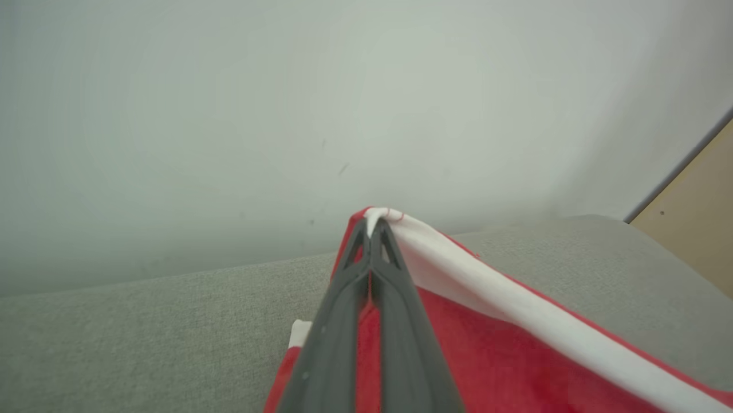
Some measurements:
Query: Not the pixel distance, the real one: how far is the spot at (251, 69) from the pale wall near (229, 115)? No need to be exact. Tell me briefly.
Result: It comes to 0.04 m.
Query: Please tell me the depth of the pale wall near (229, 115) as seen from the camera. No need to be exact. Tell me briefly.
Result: It's 0.24 m away.
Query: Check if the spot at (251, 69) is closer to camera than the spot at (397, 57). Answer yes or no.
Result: Yes.
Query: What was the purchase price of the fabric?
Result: The photo cannot reveal its price.
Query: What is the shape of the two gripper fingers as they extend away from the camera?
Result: Long, narrow and tapering
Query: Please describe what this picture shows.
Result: A two-fingered gripper holds a piece of red and white fabric above a grey textured surface, with a pale wall in the background.
